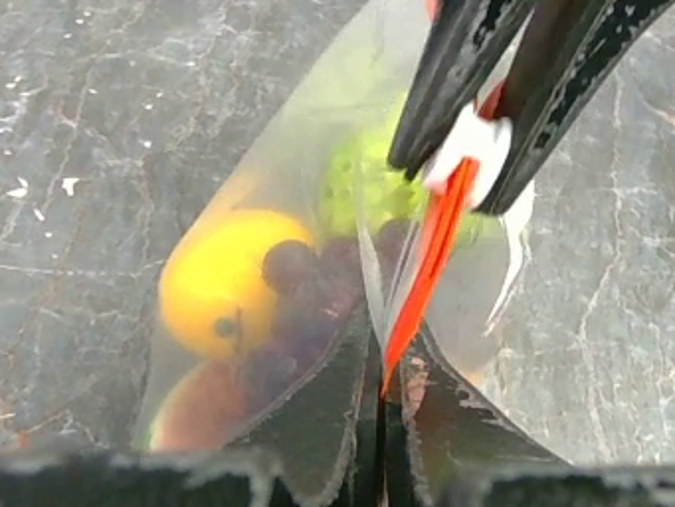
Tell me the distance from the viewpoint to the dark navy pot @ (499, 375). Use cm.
Not in view

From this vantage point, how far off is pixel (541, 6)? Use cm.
About 10.6 centimetres

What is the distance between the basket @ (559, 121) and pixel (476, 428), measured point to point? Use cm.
Not found

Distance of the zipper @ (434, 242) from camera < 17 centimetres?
Yes

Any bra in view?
No

